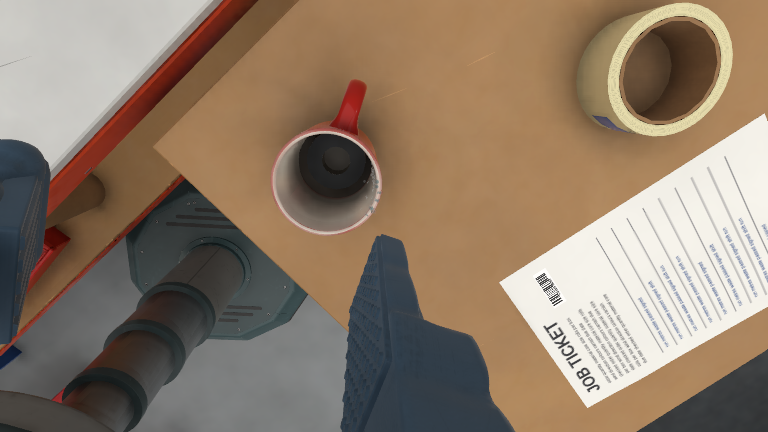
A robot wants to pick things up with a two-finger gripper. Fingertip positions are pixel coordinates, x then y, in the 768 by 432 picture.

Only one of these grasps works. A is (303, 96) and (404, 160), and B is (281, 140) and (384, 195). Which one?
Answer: B

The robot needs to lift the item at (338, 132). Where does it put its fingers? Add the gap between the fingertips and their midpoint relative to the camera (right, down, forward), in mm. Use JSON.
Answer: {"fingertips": [[275, 152], [382, 197]], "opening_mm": 90, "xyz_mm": [-42, -32, 315]}

